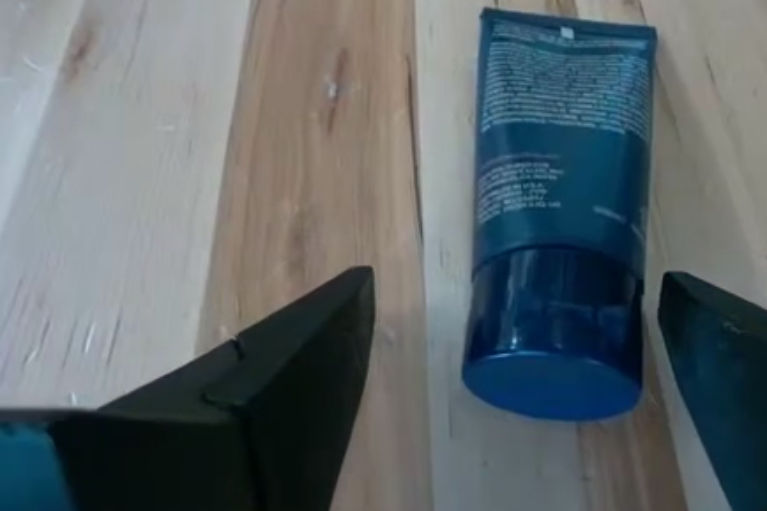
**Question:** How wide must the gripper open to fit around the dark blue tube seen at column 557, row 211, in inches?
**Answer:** about 1.2 inches

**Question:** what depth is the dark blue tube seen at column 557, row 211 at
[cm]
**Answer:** about 9.8 centimeters

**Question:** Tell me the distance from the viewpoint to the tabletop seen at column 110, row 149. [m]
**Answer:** about 0.129 meters

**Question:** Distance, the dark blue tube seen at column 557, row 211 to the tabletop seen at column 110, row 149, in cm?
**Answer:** about 10.2 centimeters

